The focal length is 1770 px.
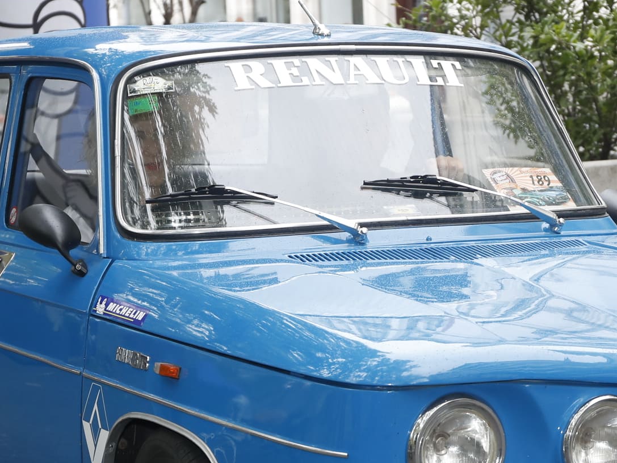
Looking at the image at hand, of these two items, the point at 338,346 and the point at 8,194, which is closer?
the point at 338,346

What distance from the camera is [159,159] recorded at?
15.5ft

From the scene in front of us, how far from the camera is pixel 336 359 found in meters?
3.61

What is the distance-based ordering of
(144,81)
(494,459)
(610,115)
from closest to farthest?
(494,459)
(144,81)
(610,115)

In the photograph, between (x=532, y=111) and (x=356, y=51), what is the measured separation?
0.60 m

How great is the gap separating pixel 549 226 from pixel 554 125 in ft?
1.63

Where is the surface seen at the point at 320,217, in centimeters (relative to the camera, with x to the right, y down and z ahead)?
(3, -4, 466)

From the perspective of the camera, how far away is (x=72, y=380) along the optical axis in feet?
14.9

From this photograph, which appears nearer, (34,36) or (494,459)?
(494,459)

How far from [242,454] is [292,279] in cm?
55

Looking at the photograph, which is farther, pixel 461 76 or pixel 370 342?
pixel 461 76

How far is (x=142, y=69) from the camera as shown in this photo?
483cm

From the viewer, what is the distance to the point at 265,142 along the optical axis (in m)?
4.78

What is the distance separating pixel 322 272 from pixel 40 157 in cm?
122

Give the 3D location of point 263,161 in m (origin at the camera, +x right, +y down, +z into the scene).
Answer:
(-0.12, -0.19, 4.77)

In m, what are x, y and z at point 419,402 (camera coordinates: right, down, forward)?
(0.23, 0.35, 3.57)

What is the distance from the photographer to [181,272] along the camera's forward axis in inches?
171

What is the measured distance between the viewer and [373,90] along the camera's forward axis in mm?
4979

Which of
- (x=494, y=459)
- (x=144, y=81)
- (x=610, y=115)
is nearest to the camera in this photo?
(x=494, y=459)

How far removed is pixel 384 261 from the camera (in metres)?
4.48

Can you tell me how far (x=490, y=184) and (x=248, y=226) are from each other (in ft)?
2.61

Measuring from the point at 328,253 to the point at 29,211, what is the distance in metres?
0.82

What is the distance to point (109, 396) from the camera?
4.34 metres
